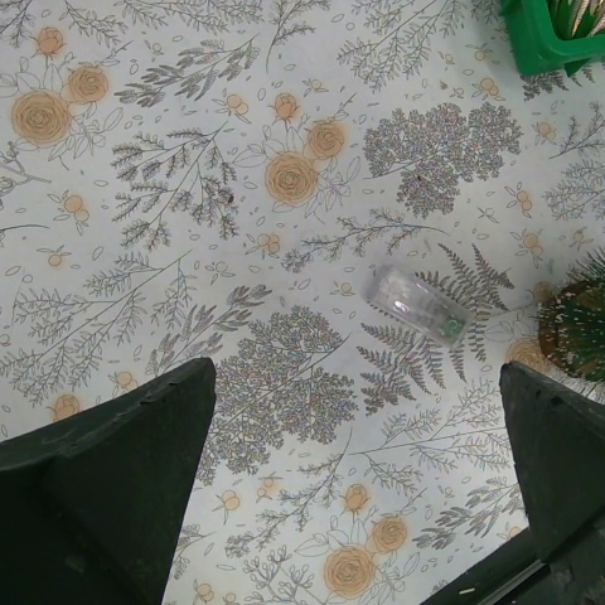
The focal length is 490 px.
<question>The green bin at (528,40): how far in front of the fingers, along the direction the hand points, in inches? Return JSON.</question>
<answer>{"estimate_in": 12.5}</answer>
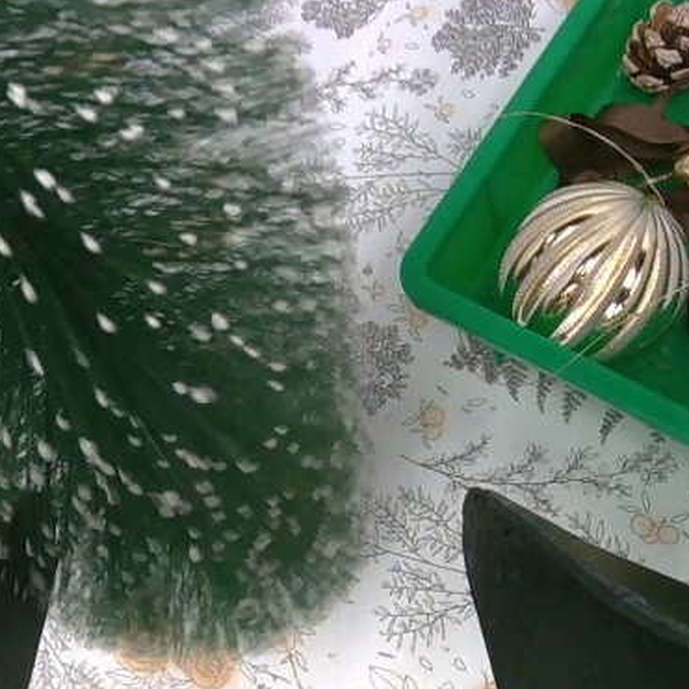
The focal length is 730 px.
<question>The scaly pine cone at (671,43): how far in front of the fingers, along the direction the hand points, in inches? Return JSON.</question>
<answer>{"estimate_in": 10.2}</answer>
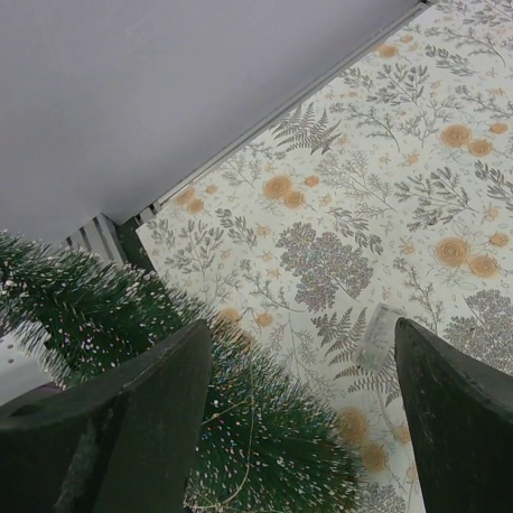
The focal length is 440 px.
<question>The tree at (38,286): how far in front of the fingers, along the direction the hand points, in inches? Return JSON.</question>
<answer>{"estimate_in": 2.2}</answer>
